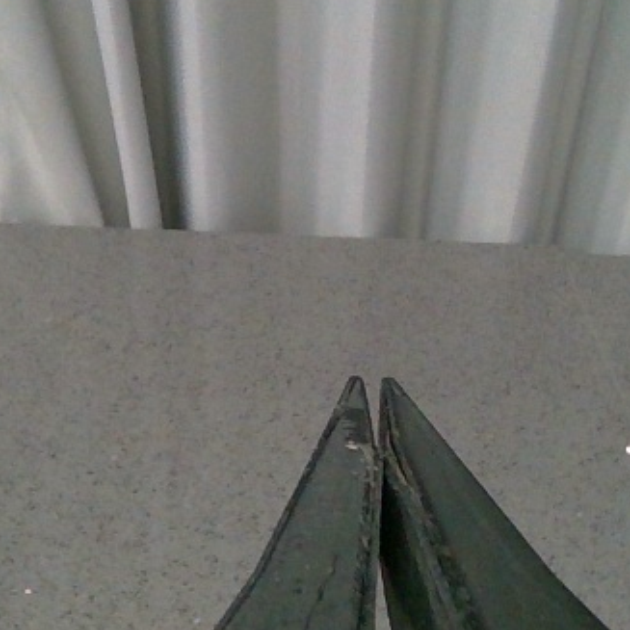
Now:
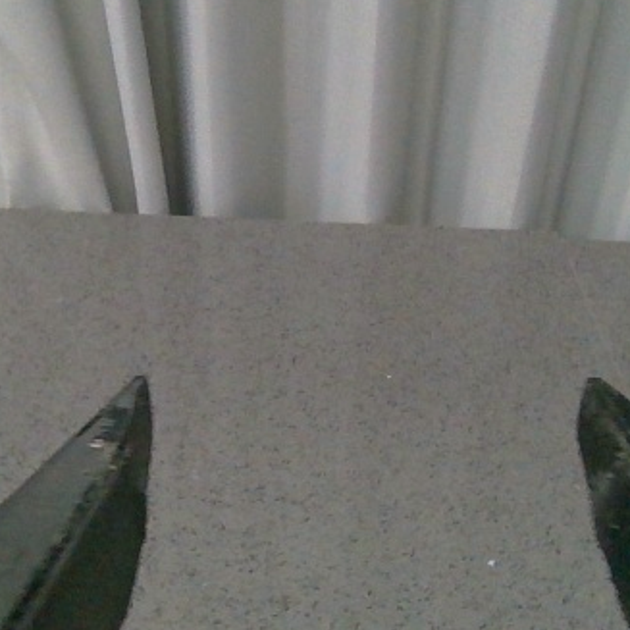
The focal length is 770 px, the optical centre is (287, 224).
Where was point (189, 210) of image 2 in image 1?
[182, 224]
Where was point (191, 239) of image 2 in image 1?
[184, 255]
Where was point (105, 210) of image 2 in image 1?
[96, 225]
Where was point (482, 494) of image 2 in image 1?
hidden
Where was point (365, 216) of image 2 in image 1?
[361, 230]
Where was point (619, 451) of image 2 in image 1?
on the gripper
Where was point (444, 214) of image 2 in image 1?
[441, 228]
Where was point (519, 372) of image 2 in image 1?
[519, 393]
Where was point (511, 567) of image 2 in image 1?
hidden
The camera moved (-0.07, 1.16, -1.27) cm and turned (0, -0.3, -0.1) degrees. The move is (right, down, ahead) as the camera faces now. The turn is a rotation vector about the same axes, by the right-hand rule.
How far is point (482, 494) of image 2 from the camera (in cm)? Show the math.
Same point in image 1: hidden, so can't triangulate
Estimated depth: about 43.3 cm
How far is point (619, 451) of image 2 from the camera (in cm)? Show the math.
Same point in image 1: it moves with the camera, so can't triangulate
Estimated depth: about 8.8 cm
